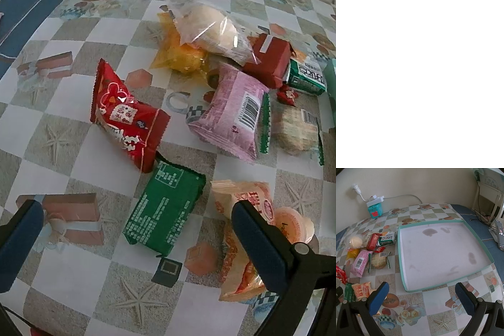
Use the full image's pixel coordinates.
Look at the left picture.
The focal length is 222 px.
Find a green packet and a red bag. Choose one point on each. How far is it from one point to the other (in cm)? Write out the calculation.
Green packet: at (167, 211), depth ≈ 16.2 cm
Red bag: at (127, 121), depth ≈ 16.4 cm
Offset in the image plane ≈ 7.5 cm
Depth offset = 16.4 - 16.2 = 0.2 cm
Straight-line distance = √(offset in the image plane² + depth offset²) = √(7.5² + 0.2²) = 7.5 cm
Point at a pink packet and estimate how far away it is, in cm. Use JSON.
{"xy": [235, 110], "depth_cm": 17.4}
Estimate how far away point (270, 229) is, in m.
0.075
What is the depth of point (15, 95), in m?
0.265
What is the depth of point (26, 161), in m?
0.221
